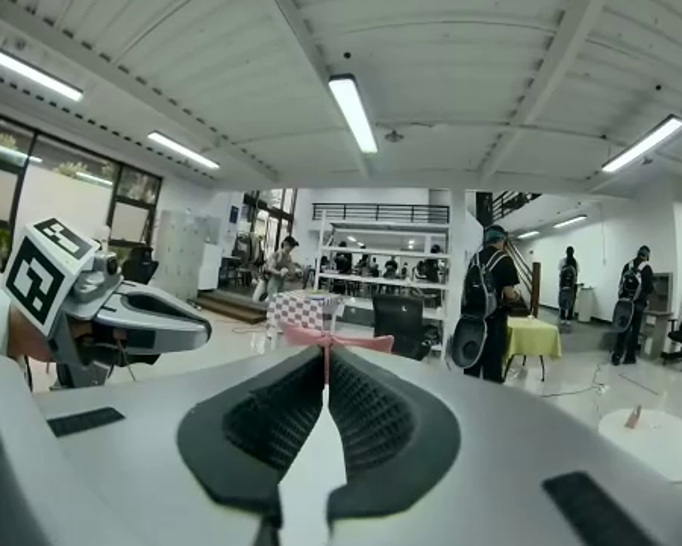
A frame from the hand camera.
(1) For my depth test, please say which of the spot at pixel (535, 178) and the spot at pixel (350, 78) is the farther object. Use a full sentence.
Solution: Between the spot at pixel (535, 178) and the spot at pixel (350, 78), the object deeper in the scene is the spot at pixel (535, 178).
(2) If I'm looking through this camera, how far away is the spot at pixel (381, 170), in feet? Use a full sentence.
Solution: The estimated depth of the spot at pixel (381, 170) from the camera is 13 feet.
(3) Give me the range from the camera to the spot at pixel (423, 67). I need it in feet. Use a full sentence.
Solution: The range from the camera to the spot at pixel (423, 67) is 5 feet.
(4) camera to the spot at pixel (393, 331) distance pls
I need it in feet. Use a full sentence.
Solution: From the lens, the spot at pixel (393, 331) is about 7 feet away.
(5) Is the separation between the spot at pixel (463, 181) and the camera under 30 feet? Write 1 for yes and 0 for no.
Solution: 1
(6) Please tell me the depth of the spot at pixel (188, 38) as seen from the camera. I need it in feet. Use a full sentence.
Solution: From the lens, the spot at pixel (188, 38) is about 4 feet away.
